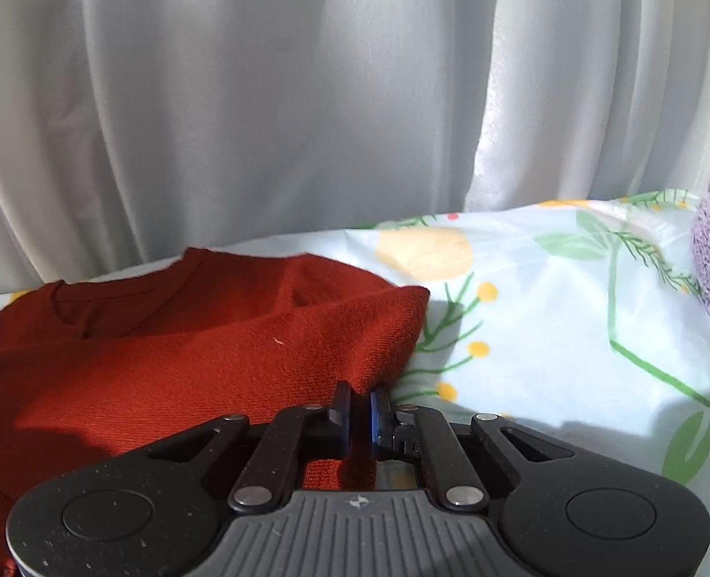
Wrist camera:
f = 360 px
the cardigan located at column 186, row 365 depth from viewpoint = 0.169 m
distance from camera to the spot at column 285, row 349 = 0.160 m
farthest of the bedsheet located at column 547, row 340 and the spot at column 439, row 436 = The bedsheet located at column 547, row 340
sensor-to-spot at column 93, row 323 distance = 0.202 m
distance the bedsheet located at column 547, row 340 to the cardigan located at column 186, row 365 = 0.194 m
